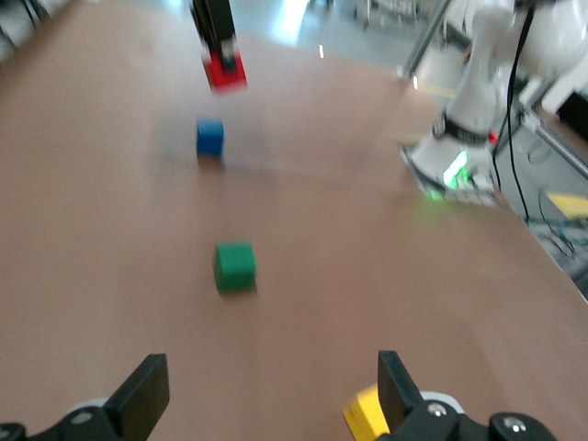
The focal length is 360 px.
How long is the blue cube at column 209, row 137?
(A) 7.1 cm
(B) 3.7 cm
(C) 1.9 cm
(A) 7.1 cm
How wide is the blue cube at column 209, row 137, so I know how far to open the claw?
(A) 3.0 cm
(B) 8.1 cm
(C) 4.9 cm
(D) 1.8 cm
(C) 4.9 cm
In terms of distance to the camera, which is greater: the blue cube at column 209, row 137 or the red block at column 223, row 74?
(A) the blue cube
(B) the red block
(A) the blue cube
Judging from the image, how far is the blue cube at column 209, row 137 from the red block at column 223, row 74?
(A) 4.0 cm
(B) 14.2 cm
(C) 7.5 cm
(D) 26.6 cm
(B) 14.2 cm
